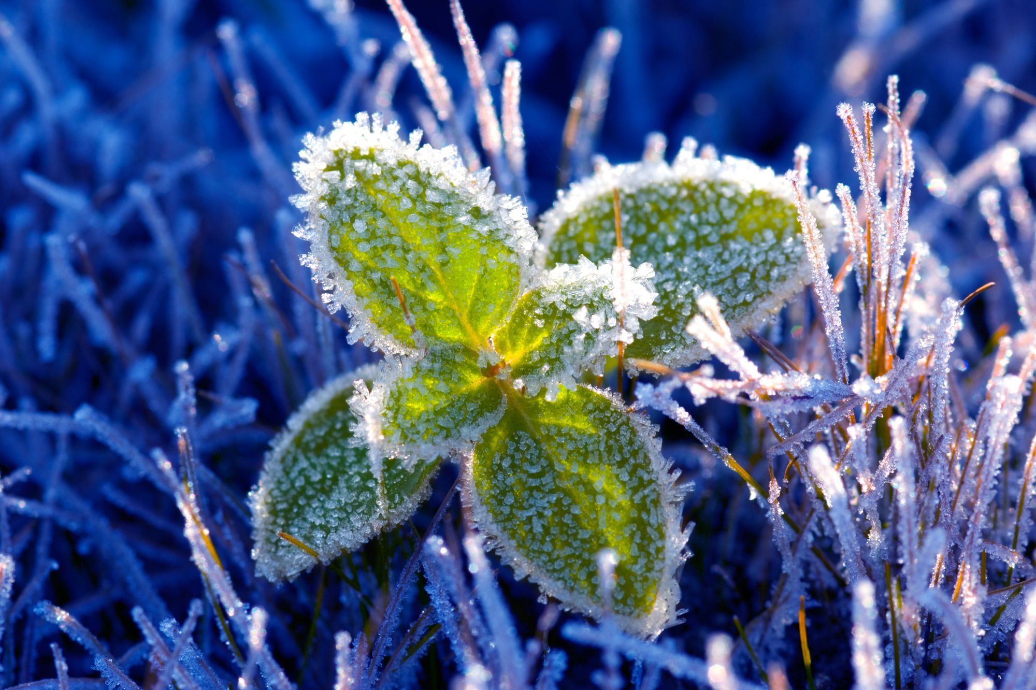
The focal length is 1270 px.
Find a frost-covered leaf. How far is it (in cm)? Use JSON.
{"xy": [692, 239], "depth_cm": 10.2}
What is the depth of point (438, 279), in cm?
9.4
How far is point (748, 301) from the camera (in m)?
0.098
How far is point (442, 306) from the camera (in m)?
0.095
